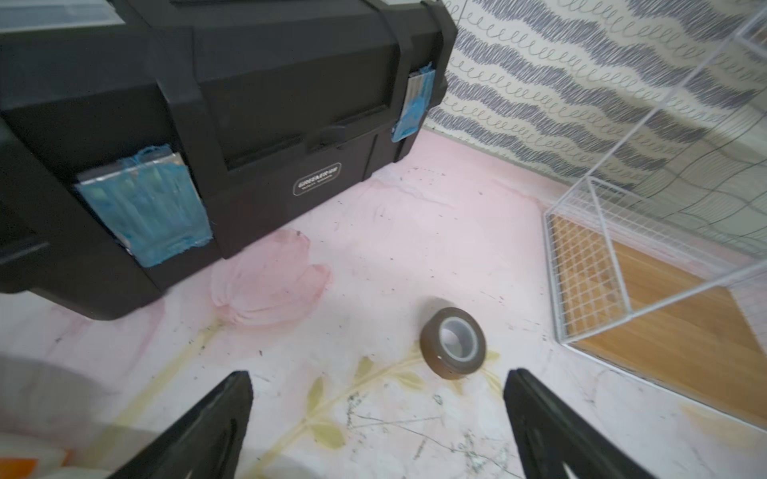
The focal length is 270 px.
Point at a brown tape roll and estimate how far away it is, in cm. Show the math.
Location: (454, 348)
Edges: (424, 357), (480, 329)
Apparent span = √((480 - 424)² + (357 - 329)²) = 63 px
Real span ≈ 5.9 cm
Distance = focal length × real span / apparent span = 270 × 5.9 / 63 = 25.3 cm
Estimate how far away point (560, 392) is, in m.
0.270
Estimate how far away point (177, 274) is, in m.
0.226
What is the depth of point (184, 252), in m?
0.209
